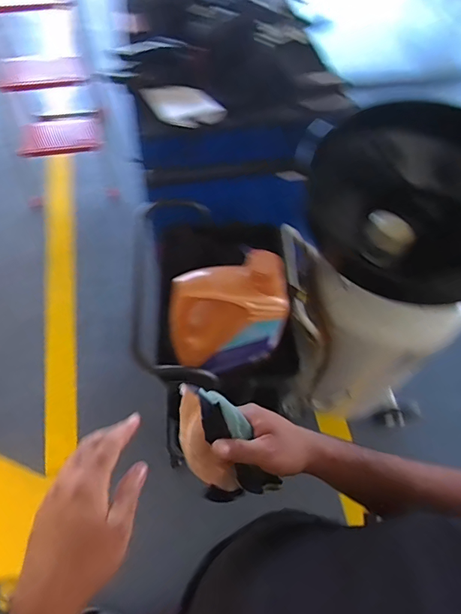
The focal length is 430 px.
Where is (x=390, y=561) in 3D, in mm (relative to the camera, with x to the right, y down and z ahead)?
(126, 202, 342)

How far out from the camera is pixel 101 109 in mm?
1996

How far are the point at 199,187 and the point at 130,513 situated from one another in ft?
3.256

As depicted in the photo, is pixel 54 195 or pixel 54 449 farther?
pixel 54 195

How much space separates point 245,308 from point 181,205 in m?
0.377

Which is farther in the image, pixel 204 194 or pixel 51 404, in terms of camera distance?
pixel 51 404

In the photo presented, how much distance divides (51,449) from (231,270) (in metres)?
1.118

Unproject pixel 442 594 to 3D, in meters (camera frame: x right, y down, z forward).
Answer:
(0.152, 0.205, 0.308)

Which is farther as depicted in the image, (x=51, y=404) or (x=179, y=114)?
(x=51, y=404)

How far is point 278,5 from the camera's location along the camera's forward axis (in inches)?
45.10

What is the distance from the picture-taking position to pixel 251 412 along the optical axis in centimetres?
50.0

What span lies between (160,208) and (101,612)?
1.139 meters

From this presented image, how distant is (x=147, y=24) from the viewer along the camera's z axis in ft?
3.522

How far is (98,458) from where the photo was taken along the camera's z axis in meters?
0.382

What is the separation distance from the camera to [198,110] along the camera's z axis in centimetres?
88.8

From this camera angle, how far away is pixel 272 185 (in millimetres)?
1121

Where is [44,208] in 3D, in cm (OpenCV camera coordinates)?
(-91.5, -48.6, 212.3)

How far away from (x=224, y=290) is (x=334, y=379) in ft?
2.241

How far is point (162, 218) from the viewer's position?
99.9 centimetres

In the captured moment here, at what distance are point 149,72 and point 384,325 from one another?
787 millimetres

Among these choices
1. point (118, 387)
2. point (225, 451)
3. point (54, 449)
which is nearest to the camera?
point (225, 451)

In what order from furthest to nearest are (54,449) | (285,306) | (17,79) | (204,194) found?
(17,79) → (54,449) → (204,194) → (285,306)

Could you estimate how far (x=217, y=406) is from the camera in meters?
0.451
